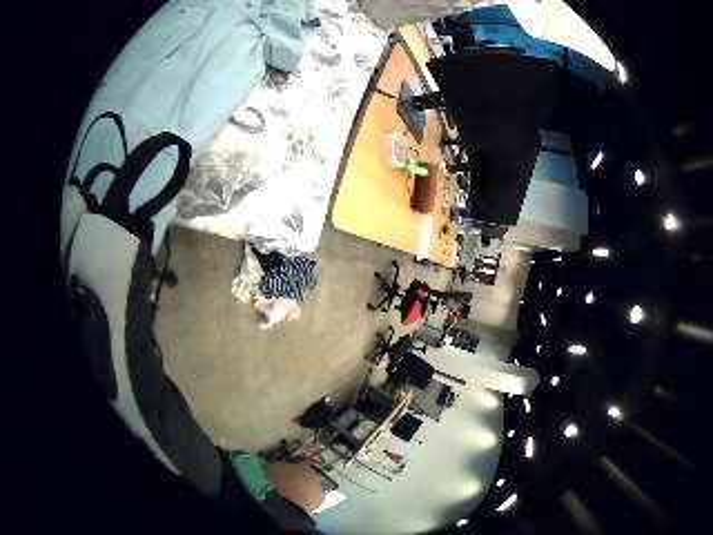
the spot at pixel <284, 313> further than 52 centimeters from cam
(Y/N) Y.
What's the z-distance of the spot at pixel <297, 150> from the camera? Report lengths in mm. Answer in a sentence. From the lens, the spot at pixel <297, 150> is about 241 millimeters away.
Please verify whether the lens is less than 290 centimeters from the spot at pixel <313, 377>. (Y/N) Y.
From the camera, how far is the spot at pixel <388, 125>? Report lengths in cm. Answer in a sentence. Relative to the camera, the spot at pixel <388, 125> sits at a depth of 47.8 centimeters.
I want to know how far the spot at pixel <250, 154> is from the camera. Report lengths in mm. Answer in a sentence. In camera coordinates, the spot at pixel <250, 154> has a depth of 192 millimeters.
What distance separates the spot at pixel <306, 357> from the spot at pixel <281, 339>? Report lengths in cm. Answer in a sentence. In the real scene, the spot at pixel <306, 357> and the spot at pixel <281, 339> are separated by 36.7 centimeters, point to point.
